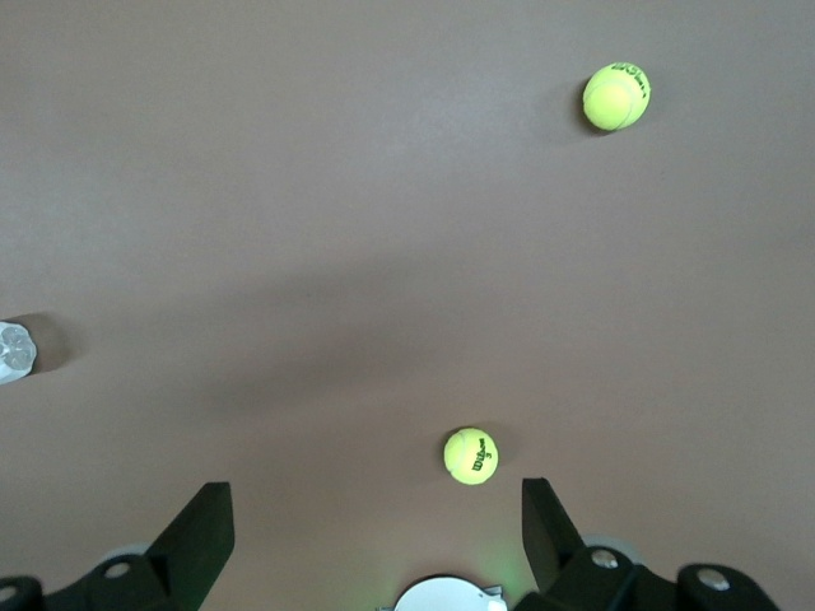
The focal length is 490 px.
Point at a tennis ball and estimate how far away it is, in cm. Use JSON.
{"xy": [618, 89], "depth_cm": 50.4}
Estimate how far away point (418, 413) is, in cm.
65.1
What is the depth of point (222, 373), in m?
0.633
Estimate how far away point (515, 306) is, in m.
0.618
